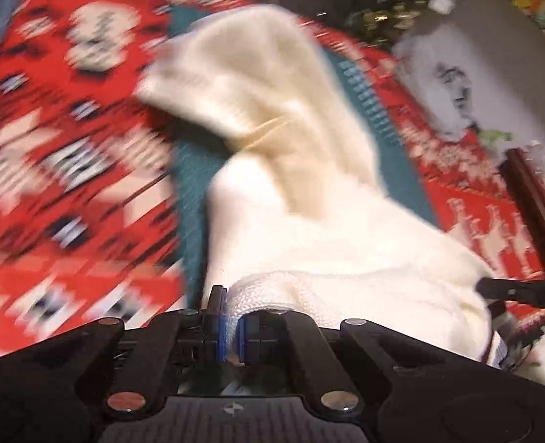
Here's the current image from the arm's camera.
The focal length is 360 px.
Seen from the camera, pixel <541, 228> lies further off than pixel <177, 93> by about 52.8 centimeters.
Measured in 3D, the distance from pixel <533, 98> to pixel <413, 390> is 144.1 centimeters.
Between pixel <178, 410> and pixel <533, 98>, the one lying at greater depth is pixel <533, 98>.
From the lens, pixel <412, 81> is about 53.4 centimeters away.
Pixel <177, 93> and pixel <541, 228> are 94.3 centimeters apart.
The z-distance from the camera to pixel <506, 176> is 85.6 centimeters.
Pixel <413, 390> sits 6.2 centimeters from the camera.
